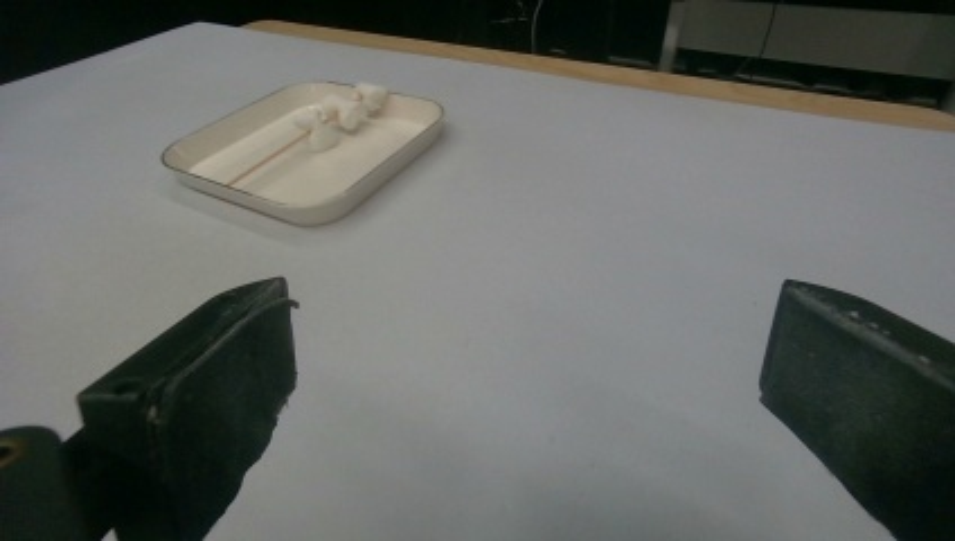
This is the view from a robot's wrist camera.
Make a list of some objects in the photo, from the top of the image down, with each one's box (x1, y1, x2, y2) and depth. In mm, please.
- white enamel tray: [162, 81, 444, 225], 346 mm
- white cotton ball: [356, 83, 390, 113], 379 mm
- white cotton ball: [322, 95, 367, 131], 372 mm
- white cotton ball: [293, 106, 322, 131], 374 mm
- white cotton ball: [309, 115, 340, 153], 351 mm

